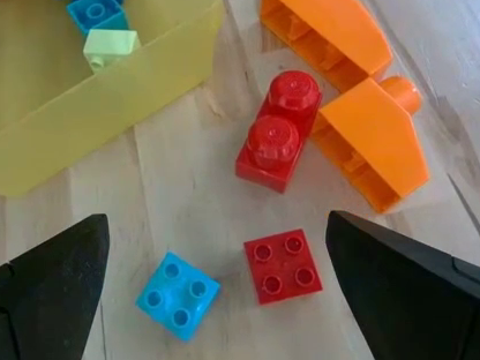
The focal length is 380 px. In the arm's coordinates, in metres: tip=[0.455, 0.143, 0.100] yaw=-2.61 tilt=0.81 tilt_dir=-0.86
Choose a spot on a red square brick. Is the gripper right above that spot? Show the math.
Red square brick: at (283, 267)
Going straight down, the gripper lands at: (245, 284)
Offset right in the image ≈ 0.021 m
Offset up in the image ≈ 0.005 m
Image right, in the arm's axes = (cos(yaw), sin(yaw)) = (cos(-2.61), sin(-2.61)) = (-0.862, -0.507)
Image up, in the arm's axes = (-sin(yaw), cos(yaw)) = (0.507, -0.862)
Move = offset right · image right + offset up · image up = 0.021 · (-0.862, -0.507) + 0.005 · (0.507, -0.862) = (-0.016, -0.015) m
Target = tip + move = (0.455, 0.143) + (-0.016, -0.015) = (0.439, 0.128) m
Distance to move = √((-0.016)² + (-0.015)²) = 0.022 m
Lined up (within 0.02 m)? 0.022 ≥ 0.02, so no
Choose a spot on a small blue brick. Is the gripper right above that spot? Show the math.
Small blue brick: at (178, 295)
Going straight down, the gripper lands at: (245, 284)
Offset right in the image ≈ -0.031 m
Offset up in the image ≈ -0.008 m
Image right, in the arm's axes = (cos(yaw), sin(yaw)) = (cos(-2.61), sin(-2.61)) = (-0.862, -0.507)
Image up, in the arm's axes = (-sin(yaw), cos(yaw)) = (0.507, -0.862)
Move = offset right · image right + offset up · image up = -0.031 · (-0.862, -0.507) + (-0.008) · (0.507, -0.862) = (0.023, 0.023) m
Target = tip + move = (0.455, 0.143) + (0.023, 0.023) = (0.478, 0.166) m
Distance to move = √(0.023² + 0.023²) = 0.033 m
Lined up (within 0.02 m)? 0.033 ≥ 0.02, so no
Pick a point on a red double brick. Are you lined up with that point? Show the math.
Red double brick: at (276, 132)
Going straight down, the gripper lands at: (245, 284)
Offset right in the image ≈ 0.022 m
Offset up in the image ≈ 0.072 m
Image right, in the arm's axes = (cos(yaw), sin(yaw)) = (cos(-2.61), sin(-2.61)) = (-0.862, -0.507)
Image up, in the arm's axes = (-sin(yaw), cos(yaw)) = (0.507, -0.862)
Move = offset right · image right + offset up · image up = 0.022 · (-0.862, -0.507) + 0.072 · (0.507, -0.862) = (0.018, -0.073) m
Target = tip + move = (0.455, 0.143) + (0.018, -0.073) = (0.473, 0.070) m
Distance to move = √(0.018² + (-0.073)²) = 0.075 m
Lined up (within 0.02 m)? 0.075 ≥ 0.02, so no
